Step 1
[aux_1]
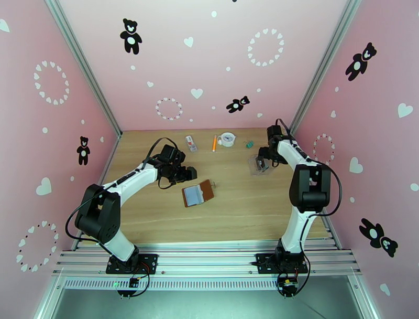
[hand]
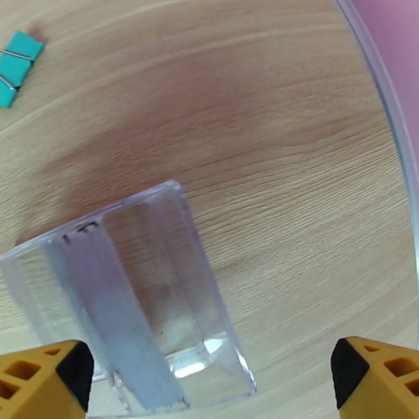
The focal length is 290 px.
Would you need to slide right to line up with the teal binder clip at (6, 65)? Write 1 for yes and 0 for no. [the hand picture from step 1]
0
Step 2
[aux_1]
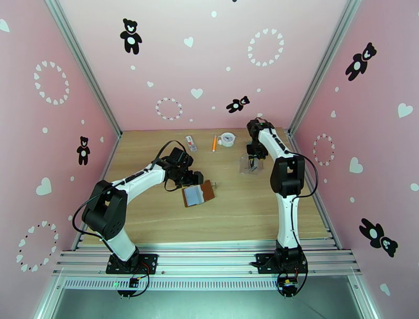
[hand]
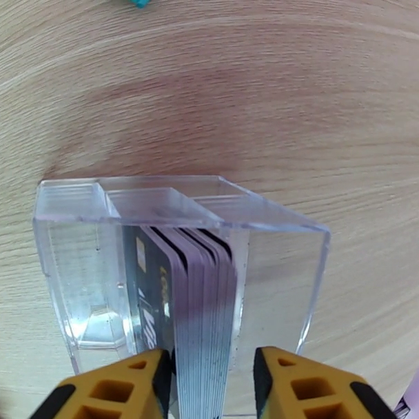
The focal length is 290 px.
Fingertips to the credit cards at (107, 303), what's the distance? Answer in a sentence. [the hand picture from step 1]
The credit cards at (107, 303) sit 45 mm from the gripper's fingertips.
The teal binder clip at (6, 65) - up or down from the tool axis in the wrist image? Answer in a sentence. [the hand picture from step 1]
In the camera picture, the jaws need to travel toward the teal binder clip at (6, 65) by going up.
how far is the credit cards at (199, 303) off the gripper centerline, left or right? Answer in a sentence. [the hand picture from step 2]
The side offset from the fingertips to the credit cards at (199, 303) works out to 5 mm left.
